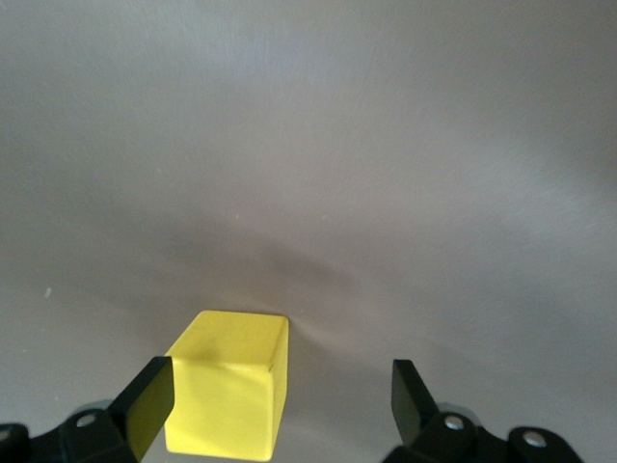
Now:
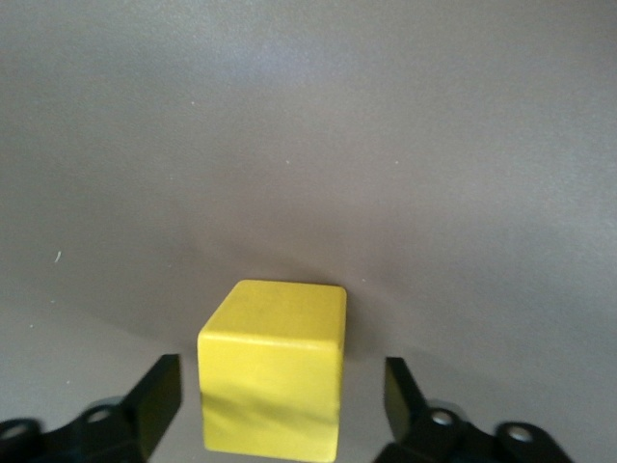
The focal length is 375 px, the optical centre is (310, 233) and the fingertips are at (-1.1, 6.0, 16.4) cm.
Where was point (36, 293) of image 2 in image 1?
[28, 323]
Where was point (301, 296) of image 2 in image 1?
[248, 326]
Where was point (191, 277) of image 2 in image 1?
[161, 308]
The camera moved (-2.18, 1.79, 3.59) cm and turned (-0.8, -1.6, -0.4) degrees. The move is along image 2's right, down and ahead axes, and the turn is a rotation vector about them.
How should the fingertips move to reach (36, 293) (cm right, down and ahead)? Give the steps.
Match in image 1: (28, 323)
Lens distortion: small
Without the rotation = (28, 323) rotated by (0.8, 1.6, 0.4) degrees = (44, 314)
Parallax in y = 314 - 293 = 21 px
Pixels from centre = 314 - 233 = 81 px
Depth = (focal length * move down - pixels from centre * move ahead) / parallax = (375 * 1.79 - 81 * 3.59) / 21 = (671.25 - 290.79) / 21 = 380.46 / 21 = 18.1 cm
Right of the camera ~ -13.5 cm
Down from the camera ~ 3.0 cm
Offset = (right, down, depth) - fingertips = (-13.5, 3.0, 18.1) - (-1.1, 6.0, 16.4) = (-12.4, -3.0, 1.7) cm
Between the fingers? no
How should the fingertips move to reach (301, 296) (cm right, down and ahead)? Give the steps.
Match in image 1: (248, 326)
Lens distortion: small
Without the rotation = (248, 326) rotated by (0.8, 1.6, 0.4) degrees = (258, 320)
Parallax in x = 258 - 301 = -43 px
Pixels from centre = 258 - 310 = -52 px
Depth = (focal length * move right - pixels from centre * move ahead) / parallax = (375 * (-2.18) - (-52) * 3.59) / (-43) = (-817.5 - (-186.68)) / (-43) = -630.82 / (-43) = 14.7 cm
Right of the camera = (x - centre x) * depth / focal length = (301 - 310) * 14.7 / 375 = -0.4 cm
Down from the camera = (y - centre y) * depth / focal length = (296 - 233) * 14.7 / 375 = 2.5 cm
Offset = (right, down, depth) - fingertips = (-0.4, 2.5, 14.7) - (-1.1, 6.0, 16.4) = (0.7, -3.5, -1.7) cm
Between the fingers? no
